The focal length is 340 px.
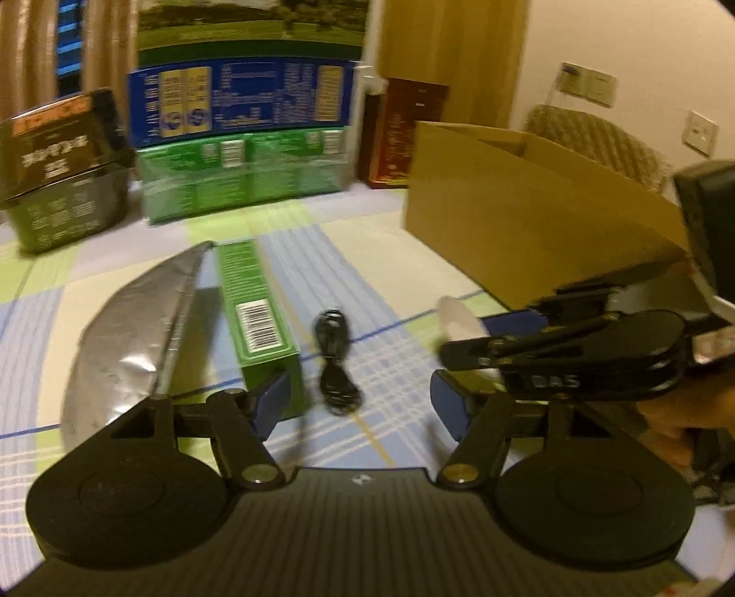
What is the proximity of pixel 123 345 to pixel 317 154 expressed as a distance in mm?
337

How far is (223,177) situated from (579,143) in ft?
2.65

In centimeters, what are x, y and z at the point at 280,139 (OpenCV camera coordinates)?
(-9.7, -18.3, 37.6)

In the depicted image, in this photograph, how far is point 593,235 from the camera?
0.658ft

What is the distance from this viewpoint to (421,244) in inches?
14.64

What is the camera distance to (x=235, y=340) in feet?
0.53

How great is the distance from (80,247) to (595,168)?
2.080ft

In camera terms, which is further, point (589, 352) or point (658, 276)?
point (658, 276)

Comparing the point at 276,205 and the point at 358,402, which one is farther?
the point at 276,205

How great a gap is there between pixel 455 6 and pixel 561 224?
694 mm

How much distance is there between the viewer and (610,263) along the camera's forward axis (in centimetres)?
19.4

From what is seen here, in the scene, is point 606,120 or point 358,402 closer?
point 358,402

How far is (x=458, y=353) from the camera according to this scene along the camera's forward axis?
0.634 ft

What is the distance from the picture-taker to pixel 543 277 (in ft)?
0.82

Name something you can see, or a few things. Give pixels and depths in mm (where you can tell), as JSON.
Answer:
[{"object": "coiled black cable", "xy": [335, 362]}, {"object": "silver foil pouch", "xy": [128, 340], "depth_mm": 155}, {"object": "red box", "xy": [408, 128]}]

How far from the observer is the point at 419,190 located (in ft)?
1.16

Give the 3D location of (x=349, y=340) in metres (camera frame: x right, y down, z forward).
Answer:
(-0.009, 0.034, 0.247)

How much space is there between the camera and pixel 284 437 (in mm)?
180
